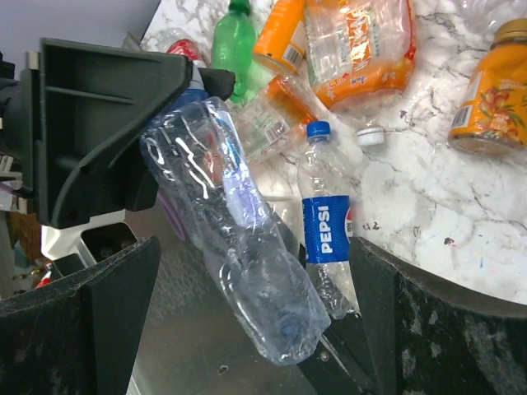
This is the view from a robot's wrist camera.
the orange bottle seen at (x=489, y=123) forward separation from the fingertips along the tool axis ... 144 mm
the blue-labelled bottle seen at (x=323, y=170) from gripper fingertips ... 299 mm
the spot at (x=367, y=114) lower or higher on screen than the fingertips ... higher
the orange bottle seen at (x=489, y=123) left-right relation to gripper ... right
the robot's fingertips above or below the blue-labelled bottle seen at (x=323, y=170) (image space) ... below
